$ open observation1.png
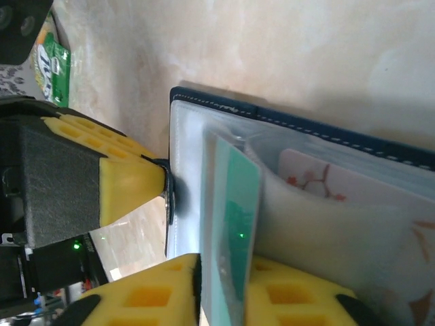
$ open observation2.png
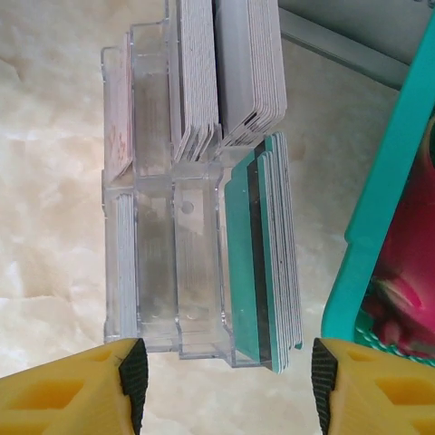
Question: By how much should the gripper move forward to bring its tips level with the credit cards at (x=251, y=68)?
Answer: 8.9 centimetres.

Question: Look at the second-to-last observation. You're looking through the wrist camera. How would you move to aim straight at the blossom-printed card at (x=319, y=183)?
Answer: Approximately 2.8 centimetres to the right and 3.6 centimetres up.

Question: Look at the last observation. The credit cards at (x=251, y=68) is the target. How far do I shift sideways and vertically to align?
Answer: Translate 0.9 centimetres to the right and 6.6 centimetres up.

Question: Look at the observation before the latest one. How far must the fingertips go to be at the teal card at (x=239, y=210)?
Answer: 2.6 centimetres.

